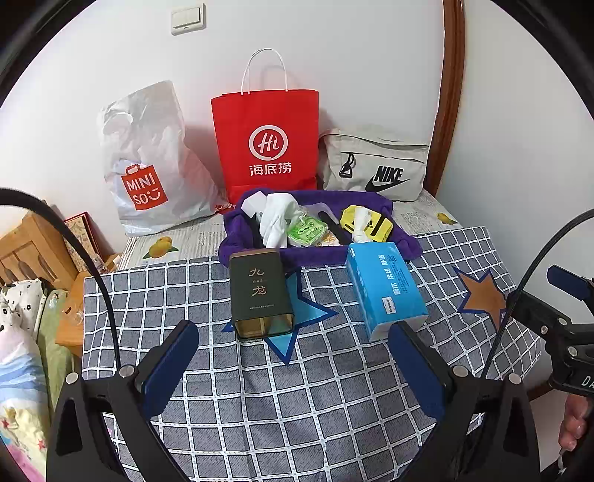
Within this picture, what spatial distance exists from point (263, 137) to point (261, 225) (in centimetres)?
20.3

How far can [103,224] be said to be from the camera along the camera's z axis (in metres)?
0.60

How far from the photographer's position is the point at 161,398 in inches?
2.52

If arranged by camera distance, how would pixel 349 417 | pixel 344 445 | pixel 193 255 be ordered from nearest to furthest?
pixel 344 445
pixel 349 417
pixel 193 255

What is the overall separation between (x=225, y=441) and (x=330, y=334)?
8.36 inches

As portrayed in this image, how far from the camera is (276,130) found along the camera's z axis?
43.5 centimetres

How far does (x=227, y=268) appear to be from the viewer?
393 millimetres

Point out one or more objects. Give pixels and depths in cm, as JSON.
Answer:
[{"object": "white plastic bag", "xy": [149, 159], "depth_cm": 33.7}, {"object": "dark tin", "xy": [260, 293], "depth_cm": 29.6}, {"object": "grey Nike bag", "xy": [375, 163], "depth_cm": 51.5}, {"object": "red paper bag", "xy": [267, 145], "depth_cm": 45.7}, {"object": "checked cloth", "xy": [297, 389], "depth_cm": 25.9}]

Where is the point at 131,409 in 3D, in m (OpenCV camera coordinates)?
(-0.050, 0.047, 0.045)

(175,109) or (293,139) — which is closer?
(175,109)

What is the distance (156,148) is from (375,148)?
0.51 m

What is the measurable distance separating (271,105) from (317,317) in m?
0.42

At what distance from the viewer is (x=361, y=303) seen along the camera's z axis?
336 millimetres

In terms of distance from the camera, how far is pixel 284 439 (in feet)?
0.69

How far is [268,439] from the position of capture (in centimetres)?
20.7

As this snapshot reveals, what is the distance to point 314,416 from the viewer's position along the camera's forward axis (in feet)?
0.77

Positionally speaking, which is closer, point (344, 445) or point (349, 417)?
point (344, 445)

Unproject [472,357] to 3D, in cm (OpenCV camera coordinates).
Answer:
(28.7, 16.1, 25.5)
